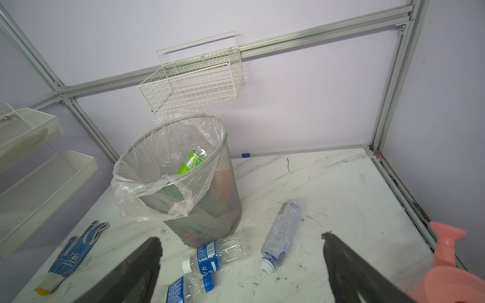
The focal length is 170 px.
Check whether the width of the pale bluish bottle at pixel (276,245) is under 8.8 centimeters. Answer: yes
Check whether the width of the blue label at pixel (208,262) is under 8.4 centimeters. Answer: yes
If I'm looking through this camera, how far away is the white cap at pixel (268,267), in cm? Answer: 38.4 centimeters, roughly.
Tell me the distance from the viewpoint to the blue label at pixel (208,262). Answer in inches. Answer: It's roughly 15.9 inches from the lens.
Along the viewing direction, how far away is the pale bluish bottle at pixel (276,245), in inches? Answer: Estimated at 16.0 inches.
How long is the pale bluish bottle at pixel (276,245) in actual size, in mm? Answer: About 182 millimeters, I think.
